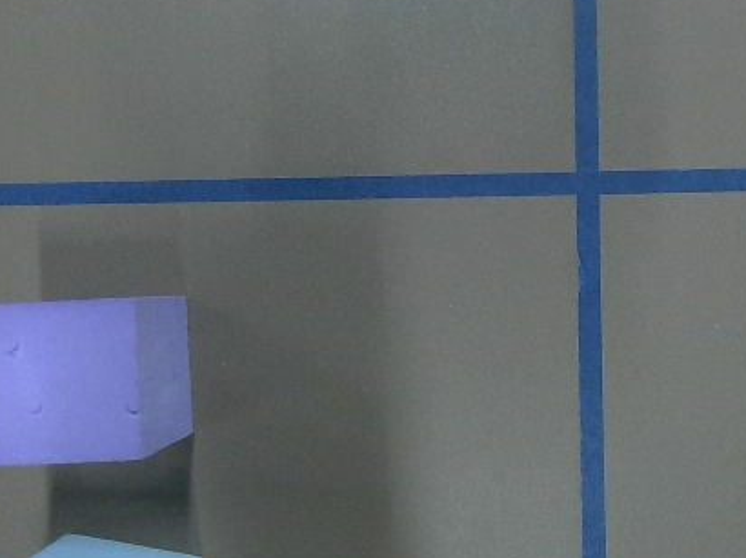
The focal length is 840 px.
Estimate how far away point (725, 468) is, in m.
0.358
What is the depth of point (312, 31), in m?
0.370
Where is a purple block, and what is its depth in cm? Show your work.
Position in the image: (82, 377)
Endpoints: (80, 300), (87, 459)
Span in the image = √((87 - 80)² + (459 - 300)²) = 159 px
Actual span ≈ 5.9 cm
Depth = focal length · actual span / span in the image = 840 · 5.9 / 159 = 31.2 cm
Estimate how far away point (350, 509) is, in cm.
36.5
